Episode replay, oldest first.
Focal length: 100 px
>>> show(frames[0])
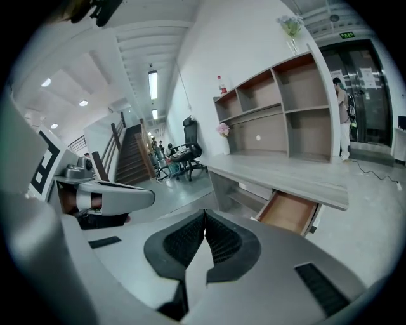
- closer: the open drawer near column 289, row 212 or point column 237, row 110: The open drawer near column 289, row 212
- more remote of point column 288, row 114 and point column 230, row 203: Point column 230, row 203
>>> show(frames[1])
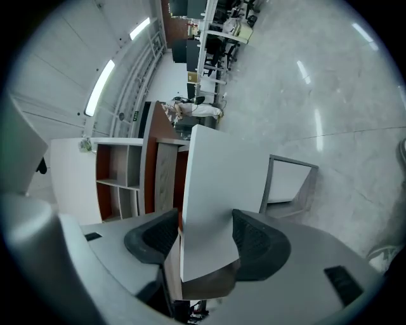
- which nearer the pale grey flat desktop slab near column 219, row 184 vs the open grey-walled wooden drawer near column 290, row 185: The pale grey flat desktop slab
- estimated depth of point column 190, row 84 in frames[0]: 1377mm
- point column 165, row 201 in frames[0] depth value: 1257mm
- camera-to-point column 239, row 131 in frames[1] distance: 1261mm
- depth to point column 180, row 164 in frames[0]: 2245mm
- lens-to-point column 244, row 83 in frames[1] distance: 1105mm
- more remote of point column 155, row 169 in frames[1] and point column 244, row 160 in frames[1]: Point column 155, row 169 in frames[1]
